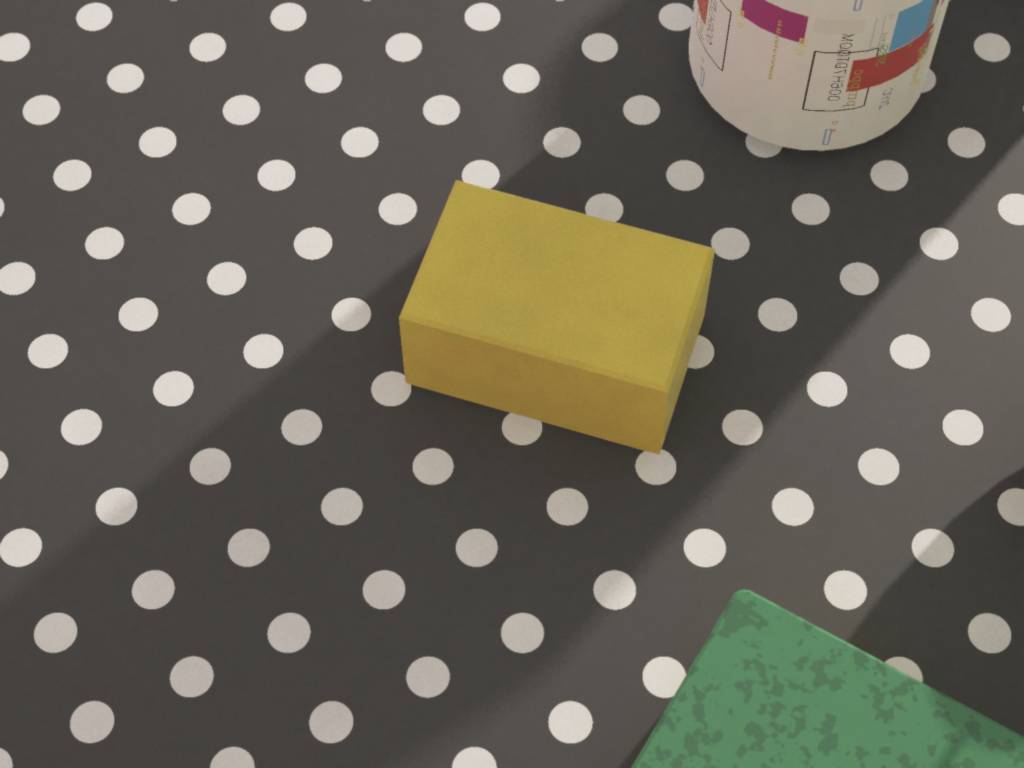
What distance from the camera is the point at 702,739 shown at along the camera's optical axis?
0.41m

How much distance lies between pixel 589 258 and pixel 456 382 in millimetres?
46

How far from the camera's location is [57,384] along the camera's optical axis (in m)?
0.49

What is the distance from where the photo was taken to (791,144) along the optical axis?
0.52 meters

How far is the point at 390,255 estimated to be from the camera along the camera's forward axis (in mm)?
507

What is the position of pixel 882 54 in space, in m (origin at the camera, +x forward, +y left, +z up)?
(0.485, -0.093, 0.083)

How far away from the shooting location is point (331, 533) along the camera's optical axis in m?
0.47

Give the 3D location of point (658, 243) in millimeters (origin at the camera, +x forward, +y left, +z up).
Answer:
(468, -36, 34)

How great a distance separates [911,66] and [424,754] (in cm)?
21.5

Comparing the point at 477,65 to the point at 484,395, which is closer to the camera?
the point at 484,395

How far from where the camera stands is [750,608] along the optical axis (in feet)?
1.41

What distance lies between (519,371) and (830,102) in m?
0.11

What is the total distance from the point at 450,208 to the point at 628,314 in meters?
0.05

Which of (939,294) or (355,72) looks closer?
(939,294)

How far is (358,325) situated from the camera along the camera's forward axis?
49.6 cm

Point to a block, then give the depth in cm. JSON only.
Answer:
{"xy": [555, 315], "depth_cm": 45.8}

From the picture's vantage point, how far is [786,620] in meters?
0.43
